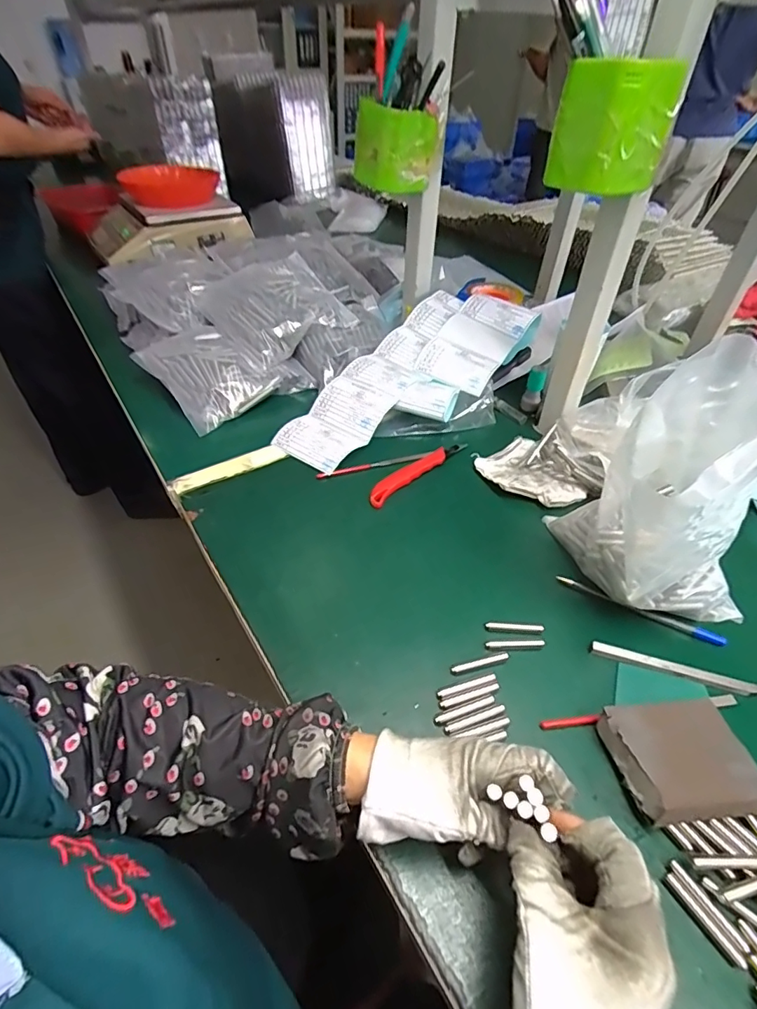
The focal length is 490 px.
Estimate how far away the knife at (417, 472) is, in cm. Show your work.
Opposite edges: (370, 504), (456, 444)
Real span across the line of sight: about 12.3 cm
Span in the image = sqrt((456 - 370)^2 + (504 - 444)^2) = 105 px
Depth = focal length * real span / span in the image = 490 * 12.3 / 105 = 57.4 cm
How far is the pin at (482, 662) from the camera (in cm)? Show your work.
Opposite edges: (450, 672), (508, 655)
Real span across the line of sight: about 4.9 cm
Span in the image = sqrt((508 - 450)^2 + (672 - 655)^2) = 60 px
Depth = focal length * real span / span in the image = 490 * 4.9 / 60 = 40.0 cm
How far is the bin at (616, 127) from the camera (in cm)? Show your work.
Opposite edges: (545, 183), (686, 63)
Real span across the line of sight: about 14.9 cm
Span in the image = sqrt((686 - 545)^2 + (183 - 63)^2) = 185 px
Depth = focal length * real span / span in the image = 490 * 14.9 / 185 = 39.5 cm
